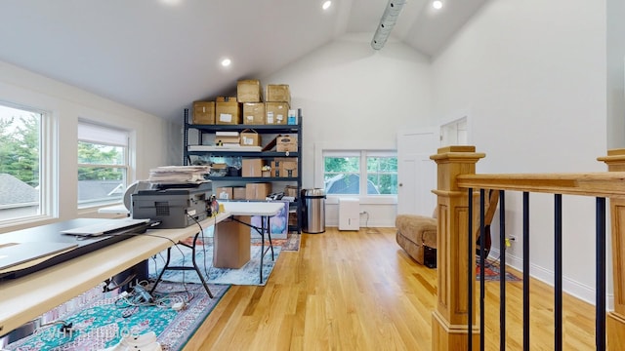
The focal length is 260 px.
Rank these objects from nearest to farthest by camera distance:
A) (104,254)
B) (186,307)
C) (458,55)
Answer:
(104,254)
(186,307)
(458,55)

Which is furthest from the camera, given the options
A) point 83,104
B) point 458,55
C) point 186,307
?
point 458,55

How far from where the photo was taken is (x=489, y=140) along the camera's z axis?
3250 mm

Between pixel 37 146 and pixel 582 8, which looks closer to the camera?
pixel 582 8

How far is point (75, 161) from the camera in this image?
2996mm

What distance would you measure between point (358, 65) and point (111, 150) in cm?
432

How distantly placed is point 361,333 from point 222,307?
3.50 feet

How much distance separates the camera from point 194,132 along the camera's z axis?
4969 millimetres

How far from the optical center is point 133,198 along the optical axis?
5.42 feet

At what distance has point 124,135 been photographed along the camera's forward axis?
12.7 ft

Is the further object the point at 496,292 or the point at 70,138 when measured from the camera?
the point at 70,138

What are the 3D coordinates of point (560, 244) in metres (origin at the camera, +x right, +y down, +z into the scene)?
(0.68, 0.19, 0.73)

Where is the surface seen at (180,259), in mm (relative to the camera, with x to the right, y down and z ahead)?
(-1555, 993, 3105)

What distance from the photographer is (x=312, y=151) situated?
507cm

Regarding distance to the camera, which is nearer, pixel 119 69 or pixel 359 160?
pixel 119 69

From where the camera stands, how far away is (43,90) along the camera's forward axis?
103 inches

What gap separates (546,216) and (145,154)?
17.0 ft

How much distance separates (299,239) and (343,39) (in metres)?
3.81

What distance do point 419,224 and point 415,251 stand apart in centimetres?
31

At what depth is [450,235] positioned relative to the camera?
3.88 feet

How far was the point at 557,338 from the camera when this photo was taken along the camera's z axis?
739 millimetres

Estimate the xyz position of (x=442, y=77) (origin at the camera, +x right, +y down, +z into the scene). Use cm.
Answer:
(221, -167, 449)

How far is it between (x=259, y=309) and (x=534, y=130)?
3032mm
